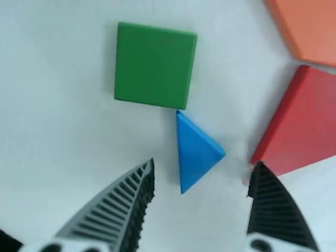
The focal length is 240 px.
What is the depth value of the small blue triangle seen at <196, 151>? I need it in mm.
126 mm.

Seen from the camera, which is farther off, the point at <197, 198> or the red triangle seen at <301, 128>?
The point at <197, 198>.

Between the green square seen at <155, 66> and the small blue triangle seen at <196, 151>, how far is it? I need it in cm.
4.9 cm.

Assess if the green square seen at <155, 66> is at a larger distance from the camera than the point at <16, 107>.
No.

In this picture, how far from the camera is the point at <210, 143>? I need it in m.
0.124 m.

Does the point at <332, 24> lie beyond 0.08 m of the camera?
Yes.

